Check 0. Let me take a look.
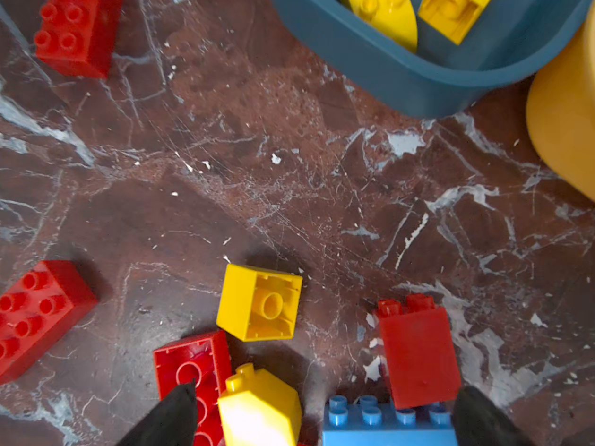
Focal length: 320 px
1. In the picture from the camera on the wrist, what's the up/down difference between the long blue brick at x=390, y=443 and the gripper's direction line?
2.5 inches down
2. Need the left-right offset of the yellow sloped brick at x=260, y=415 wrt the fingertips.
1.1 inches to the left
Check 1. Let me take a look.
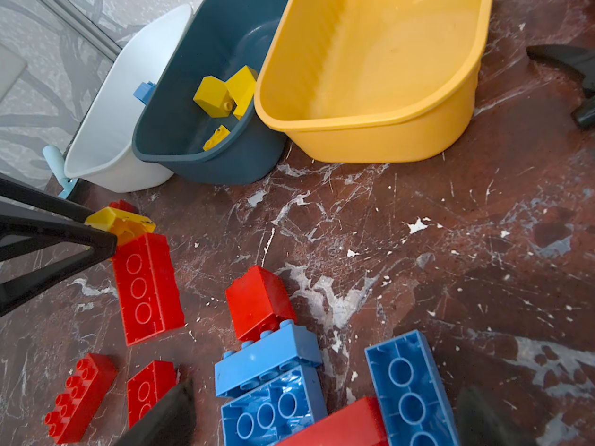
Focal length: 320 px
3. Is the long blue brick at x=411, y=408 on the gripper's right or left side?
right
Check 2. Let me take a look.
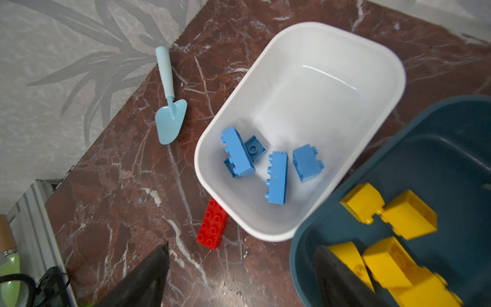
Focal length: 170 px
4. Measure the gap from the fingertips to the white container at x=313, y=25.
around 10.2 inches
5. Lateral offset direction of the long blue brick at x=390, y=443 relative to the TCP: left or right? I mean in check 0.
right
